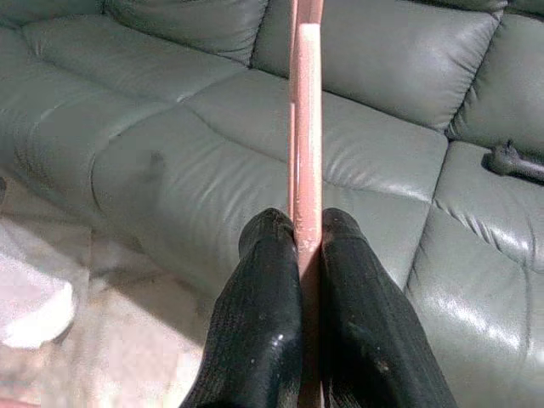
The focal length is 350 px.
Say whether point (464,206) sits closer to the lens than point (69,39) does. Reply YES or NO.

YES

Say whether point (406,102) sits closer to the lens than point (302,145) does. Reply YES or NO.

NO

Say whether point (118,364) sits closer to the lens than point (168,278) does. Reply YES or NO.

YES

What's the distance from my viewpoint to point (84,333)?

76.9 centimeters

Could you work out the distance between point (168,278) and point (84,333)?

21.5 centimeters

